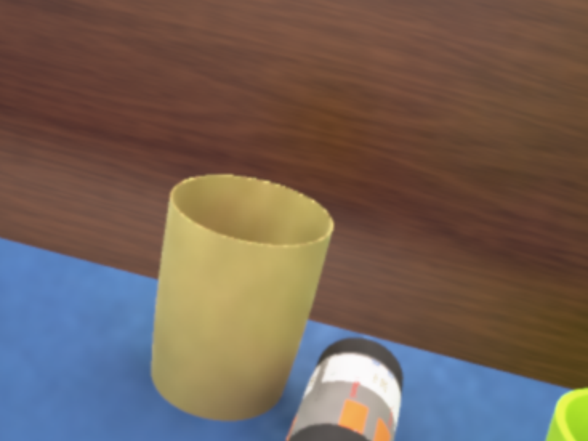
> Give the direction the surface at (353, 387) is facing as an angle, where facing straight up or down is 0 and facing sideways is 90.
Roughly 4°.
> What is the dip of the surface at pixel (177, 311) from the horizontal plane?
Roughly 88°.
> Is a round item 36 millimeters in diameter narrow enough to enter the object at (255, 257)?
Yes.
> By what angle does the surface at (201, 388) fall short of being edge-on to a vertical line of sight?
Roughly 4°.
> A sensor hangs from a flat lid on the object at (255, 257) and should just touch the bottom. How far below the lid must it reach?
Roughly 91 millimeters.
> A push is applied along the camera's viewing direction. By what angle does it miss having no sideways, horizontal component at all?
Roughly 67°.
